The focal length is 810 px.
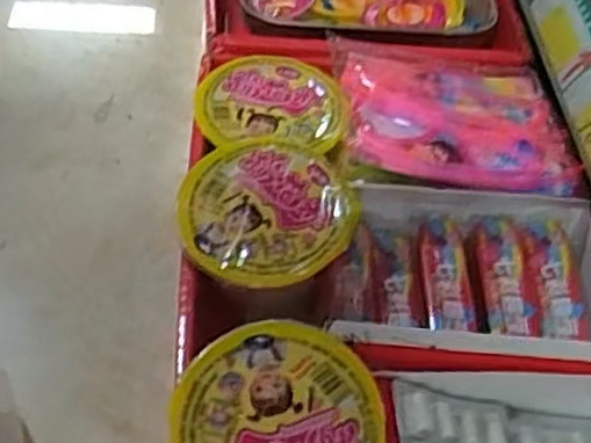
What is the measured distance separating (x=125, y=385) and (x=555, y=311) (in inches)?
9.83

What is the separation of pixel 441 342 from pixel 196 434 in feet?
0.40

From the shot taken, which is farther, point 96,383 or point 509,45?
point 509,45

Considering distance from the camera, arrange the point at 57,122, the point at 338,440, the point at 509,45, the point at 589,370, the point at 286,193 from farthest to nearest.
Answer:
the point at 57,122
the point at 509,45
the point at 286,193
the point at 589,370
the point at 338,440

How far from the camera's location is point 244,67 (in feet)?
1.70

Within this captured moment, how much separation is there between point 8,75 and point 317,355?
1.372 ft

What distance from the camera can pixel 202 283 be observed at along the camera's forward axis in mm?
421

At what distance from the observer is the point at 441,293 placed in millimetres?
446

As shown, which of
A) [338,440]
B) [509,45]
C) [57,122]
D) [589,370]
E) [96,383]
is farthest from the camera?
[57,122]

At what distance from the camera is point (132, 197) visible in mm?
586

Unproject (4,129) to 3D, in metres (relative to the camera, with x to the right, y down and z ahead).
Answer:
(-0.227, -0.072, 0.618)

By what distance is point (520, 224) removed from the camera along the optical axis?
0.48 meters

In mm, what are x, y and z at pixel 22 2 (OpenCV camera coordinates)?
(-254, -204, 735)

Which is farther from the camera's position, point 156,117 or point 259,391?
point 156,117

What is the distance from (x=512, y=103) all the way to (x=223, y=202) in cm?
21.3

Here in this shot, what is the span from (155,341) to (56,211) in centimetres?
13.0

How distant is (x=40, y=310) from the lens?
1.704ft

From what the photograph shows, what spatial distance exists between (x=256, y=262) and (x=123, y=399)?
0.14 metres

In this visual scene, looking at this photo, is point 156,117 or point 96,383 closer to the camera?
point 96,383

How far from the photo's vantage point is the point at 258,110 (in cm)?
50.3

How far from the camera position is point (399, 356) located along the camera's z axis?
39.3cm

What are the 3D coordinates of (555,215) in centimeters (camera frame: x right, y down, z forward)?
(14.8, -0.4, 47.6)

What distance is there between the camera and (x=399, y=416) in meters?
0.38
